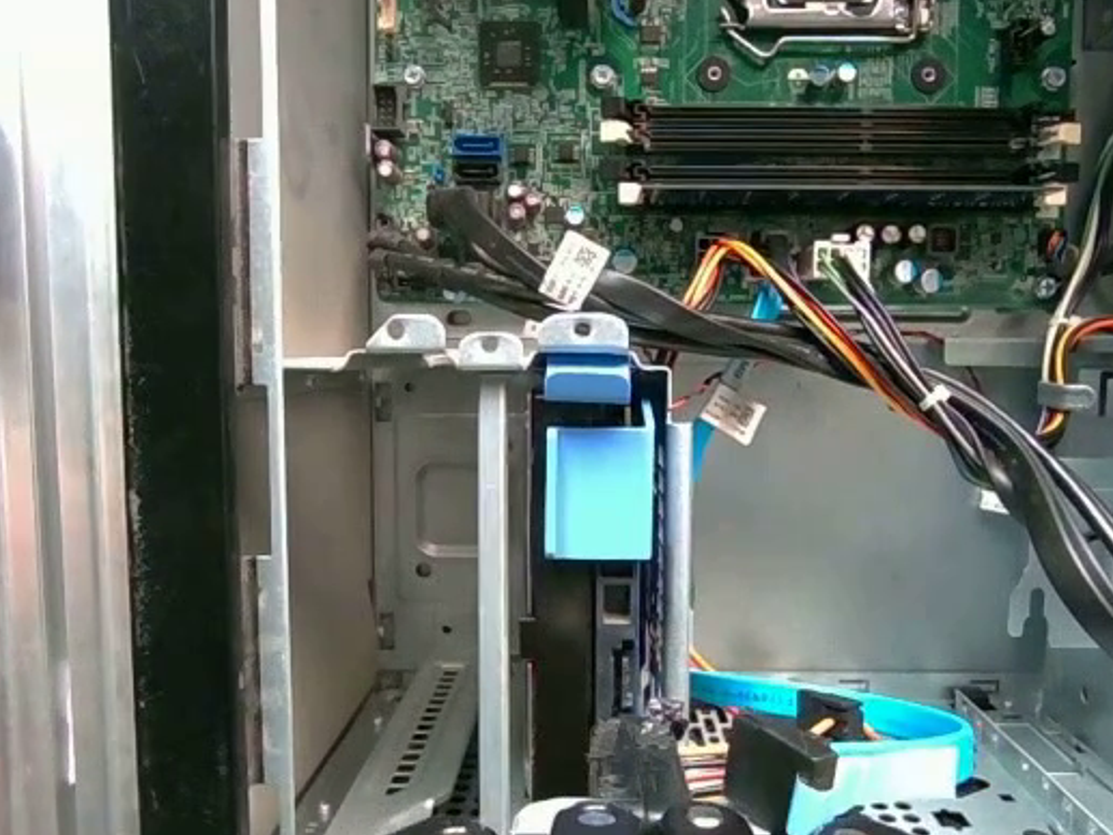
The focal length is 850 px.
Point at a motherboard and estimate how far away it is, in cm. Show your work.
Pixel: (659, 78)
Edges: (373, 106), (1068, 106)
Span in the image = 1068 - 373 = 695 px
True span ≈ 24.1 cm
Depth = focal length · true span / span in the image = 850 · 24.1 / 695 = 29.5 cm
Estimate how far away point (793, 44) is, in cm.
29.4
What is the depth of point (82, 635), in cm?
33.3
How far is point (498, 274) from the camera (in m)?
0.250
